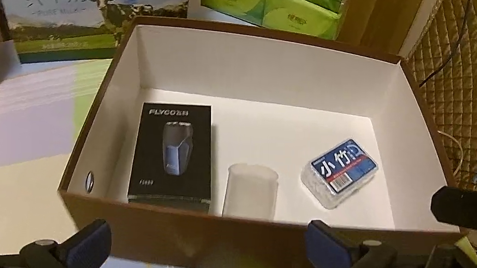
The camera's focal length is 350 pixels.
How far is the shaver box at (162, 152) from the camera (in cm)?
35.9
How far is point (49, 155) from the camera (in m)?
0.387
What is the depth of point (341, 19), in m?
0.523
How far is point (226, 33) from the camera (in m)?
0.390
